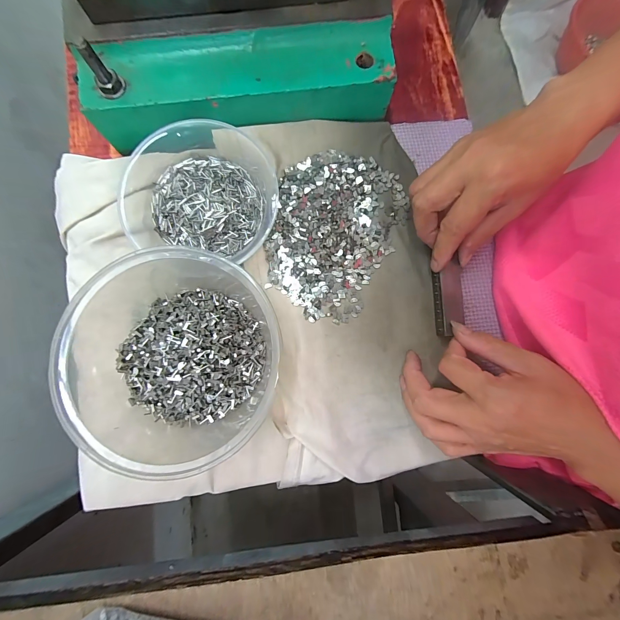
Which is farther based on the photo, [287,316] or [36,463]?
[36,463]

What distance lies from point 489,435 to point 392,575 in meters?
0.122

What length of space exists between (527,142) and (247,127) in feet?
0.710

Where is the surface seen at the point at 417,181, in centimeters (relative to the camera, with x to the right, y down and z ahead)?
(8.4, -10.1, 22.8)

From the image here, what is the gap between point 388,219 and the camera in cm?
26.8

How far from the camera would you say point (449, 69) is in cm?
30.5

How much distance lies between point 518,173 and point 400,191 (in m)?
0.102

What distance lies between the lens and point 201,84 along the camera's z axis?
9.17 inches

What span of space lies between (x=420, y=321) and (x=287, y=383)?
131 mm

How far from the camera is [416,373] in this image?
227 millimetres

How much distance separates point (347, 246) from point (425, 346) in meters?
0.113

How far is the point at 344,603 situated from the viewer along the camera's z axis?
204 millimetres

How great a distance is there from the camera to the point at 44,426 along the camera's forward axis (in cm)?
39.4

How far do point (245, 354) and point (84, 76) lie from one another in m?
0.252

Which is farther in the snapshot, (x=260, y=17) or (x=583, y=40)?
(x=583, y=40)

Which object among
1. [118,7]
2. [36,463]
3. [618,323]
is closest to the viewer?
[618,323]

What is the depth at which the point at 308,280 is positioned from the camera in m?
0.257

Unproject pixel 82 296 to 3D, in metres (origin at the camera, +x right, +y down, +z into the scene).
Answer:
(-0.148, -0.009, 0.188)

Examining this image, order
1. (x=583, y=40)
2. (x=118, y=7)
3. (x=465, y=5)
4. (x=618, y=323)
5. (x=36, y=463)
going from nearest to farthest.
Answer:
(x=618, y=323), (x=118, y=7), (x=36, y=463), (x=465, y=5), (x=583, y=40)

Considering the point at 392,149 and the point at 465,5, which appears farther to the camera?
the point at 465,5

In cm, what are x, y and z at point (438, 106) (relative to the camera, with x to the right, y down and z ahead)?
(13.3, -21.2, 30.0)

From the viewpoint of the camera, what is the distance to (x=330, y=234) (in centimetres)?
25.4

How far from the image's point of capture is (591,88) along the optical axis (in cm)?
19.7
